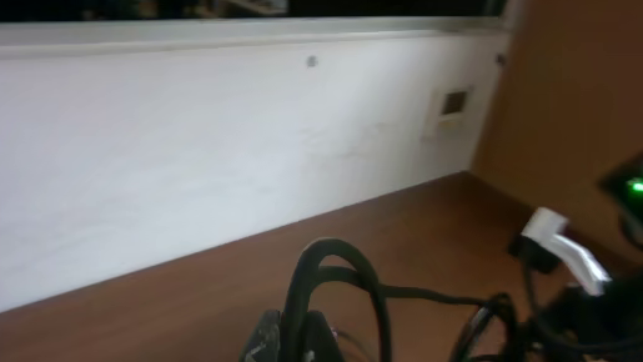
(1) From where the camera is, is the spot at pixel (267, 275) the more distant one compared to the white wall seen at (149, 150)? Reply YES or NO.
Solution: YES
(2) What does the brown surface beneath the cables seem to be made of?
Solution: It looks like wood or a wood-like laminate.
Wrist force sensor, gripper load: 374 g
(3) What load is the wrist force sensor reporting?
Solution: 374 g
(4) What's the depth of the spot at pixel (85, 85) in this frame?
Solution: 498 millimetres
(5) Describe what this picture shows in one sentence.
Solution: A slightly blurry view shows a brown surface against a white wall, with looping black cables and dark equipment in the foreground.
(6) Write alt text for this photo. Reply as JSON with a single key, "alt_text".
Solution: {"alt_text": "Black cables in front of a brown surface and a white wall, with a small green light at the right edge"}
